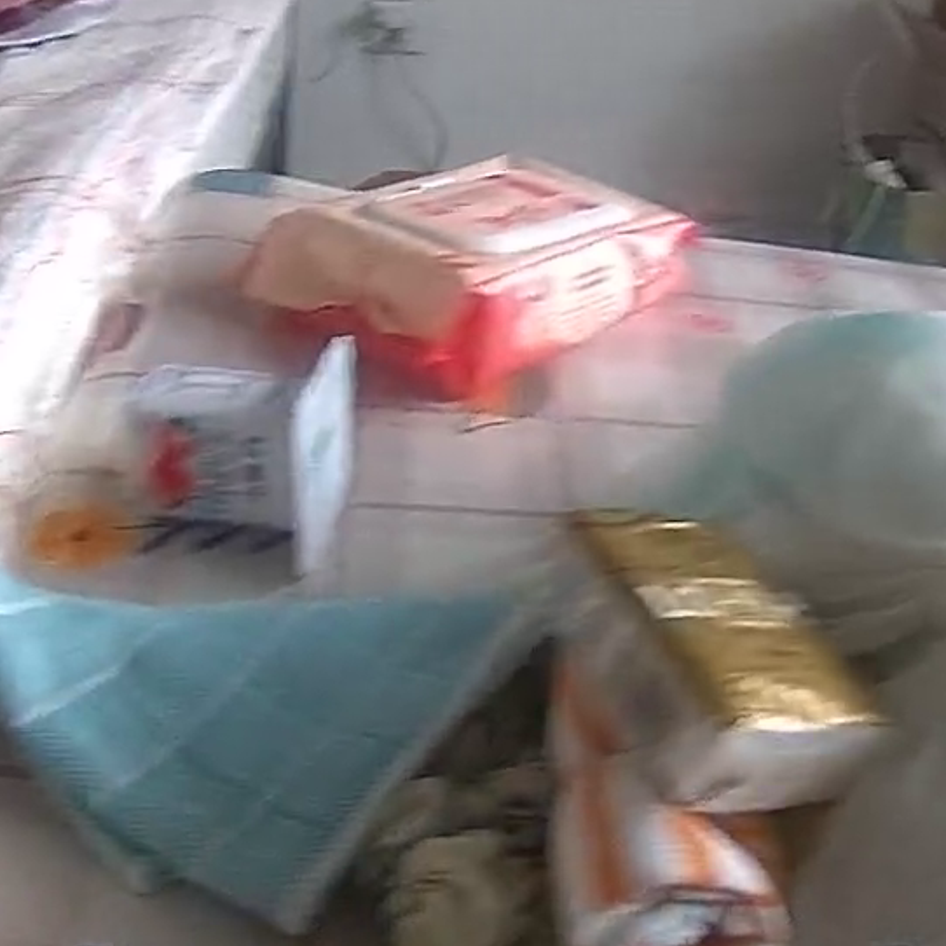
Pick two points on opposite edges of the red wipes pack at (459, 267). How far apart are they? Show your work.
True span ≈ 15.3 cm
Edge pixels: (287, 206), (616, 324)
Span in pixels = √((616 − 287)² + (324 − 206)²) = 350 px
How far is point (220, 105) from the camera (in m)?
0.798
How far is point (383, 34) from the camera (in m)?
1.842
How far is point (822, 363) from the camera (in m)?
0.354
